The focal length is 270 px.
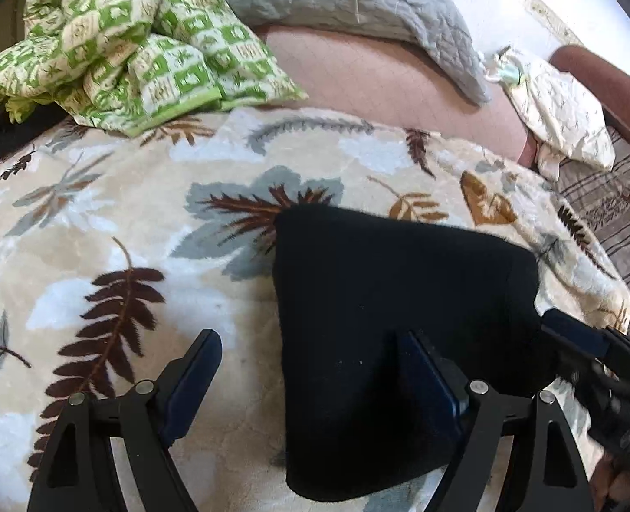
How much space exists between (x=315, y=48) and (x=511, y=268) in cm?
44.7

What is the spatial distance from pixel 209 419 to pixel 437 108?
0.576 meters

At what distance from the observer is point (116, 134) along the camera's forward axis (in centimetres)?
25.4

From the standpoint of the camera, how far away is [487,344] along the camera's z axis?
12.6cm

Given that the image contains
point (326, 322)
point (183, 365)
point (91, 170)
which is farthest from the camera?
point (91, 170)

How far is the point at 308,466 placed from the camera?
0.089m

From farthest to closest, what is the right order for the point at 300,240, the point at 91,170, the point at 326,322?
the point at 91,170 → the point at 300,240 → the point at 326,322

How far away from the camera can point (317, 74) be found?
15.36 inches

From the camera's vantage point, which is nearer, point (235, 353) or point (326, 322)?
point (326, 322)

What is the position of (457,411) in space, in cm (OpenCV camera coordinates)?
(4.3, 4.6, 6.1)

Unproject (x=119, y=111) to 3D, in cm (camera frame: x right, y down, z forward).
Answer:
(-27.4, -20.5, 25.9)

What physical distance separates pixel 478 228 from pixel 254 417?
312mm

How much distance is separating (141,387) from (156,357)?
0.076m

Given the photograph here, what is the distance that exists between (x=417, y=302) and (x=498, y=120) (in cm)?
57.7

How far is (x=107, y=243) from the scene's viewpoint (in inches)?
6.49

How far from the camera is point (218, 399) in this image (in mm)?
126

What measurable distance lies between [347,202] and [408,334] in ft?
0.564

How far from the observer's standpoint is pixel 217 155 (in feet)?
0.851

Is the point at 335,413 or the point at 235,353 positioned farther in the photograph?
the point at 235,353

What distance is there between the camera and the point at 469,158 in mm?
406

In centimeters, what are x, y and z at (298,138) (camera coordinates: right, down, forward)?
(-2.0, -14.8, 31.2)

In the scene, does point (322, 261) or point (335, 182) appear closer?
point (322, 261)

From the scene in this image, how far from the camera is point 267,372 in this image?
0.467ft
